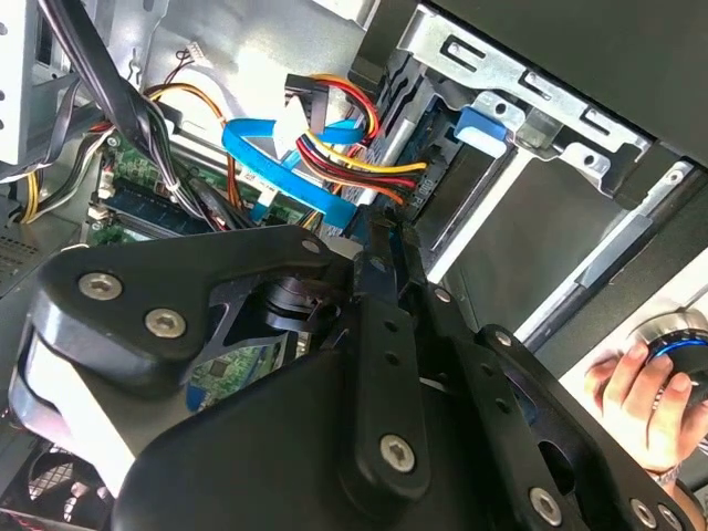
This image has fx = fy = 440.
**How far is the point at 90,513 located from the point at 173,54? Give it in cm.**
32.1cm

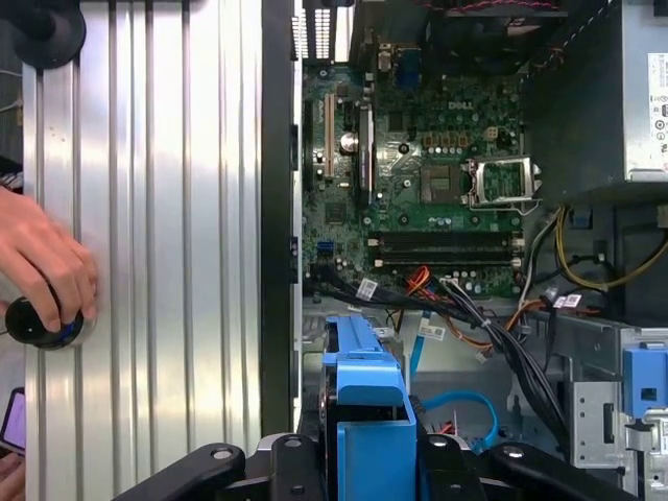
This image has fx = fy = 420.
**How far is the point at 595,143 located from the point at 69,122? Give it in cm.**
51.5cm

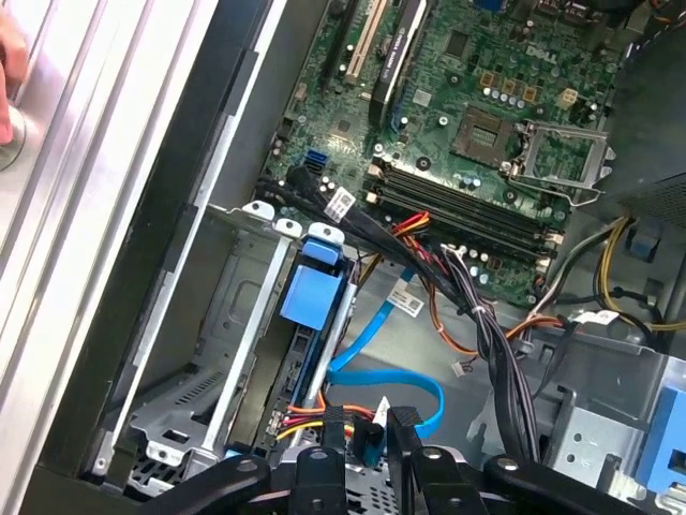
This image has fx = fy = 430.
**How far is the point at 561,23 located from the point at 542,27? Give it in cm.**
1.6cm

